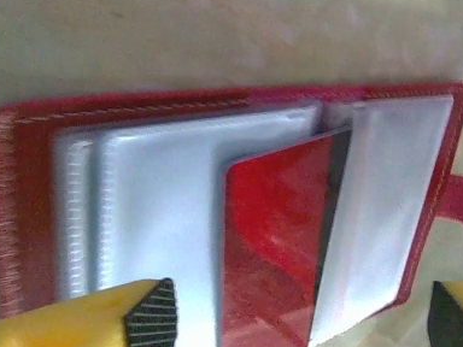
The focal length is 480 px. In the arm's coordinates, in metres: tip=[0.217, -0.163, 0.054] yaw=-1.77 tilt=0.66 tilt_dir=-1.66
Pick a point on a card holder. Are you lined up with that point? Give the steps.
Card holder: pixel (24, 199)
Going straight down, the gripper lands at: (220, 198)
Gap right in the picture ≈ -0.041 m
Gap up in the picture ≈ 0.013 m
Picture right, in the arm's axes = (cos(yaw), sin(yaw)) = (cos(-1.77), sin(-1.77)) = (-0.198, -0.980)
Picture up, in the arm's axes = (-sin(yaw), cos(yaw)) = (0.980, -0.198)
Move = gap right · picture right + gap up · picture up = -0.041 · (-0.198, -0.980) + 0.013 · (0.980, -0.198) = (0.021, 0.038) m
New position = tip + move = (0.217, -0.163) + (0.021, 0.038) = (0.238, -0.125) m
Distance to move = √(0.021² + 0.038²) = 0.043 m
Lined up (within 0.02 m)? 0.043 ≥ 0.02, so no
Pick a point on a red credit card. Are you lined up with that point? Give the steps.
Red credit card: pixel (271, 248)
Going straight down, the gripper lands at: (220, 198)
Gap right in the picture ≈ 0.015 m
Gap up in the picture ≈ -0.024 m
Picture right, in the arm's axes = (cos(yaw), sin(yaw)) = (cos(-1.77), sin(-1.77)) = (-0.198, -0.980)
Picture up, in the arm's axes = (-sin(yaw), cos(yaw)) = (0.980, -0.198)
Move = gap right · picture right + gap up · picture up = 0.015 · (-0.198, -0.980) + (-0.024) · (0.980, -0.198) = (-0.026, -0.010) m
New position = tip + move = (0.217, -0.163) + (-0.026, -0.010) = (0.191, -0.173) m
Distance to move = √((-0.026)² + (-0.010)²) = 0.028 m
Lined up (within 0.02 m)? 0.028 ≥ 0.02, so no
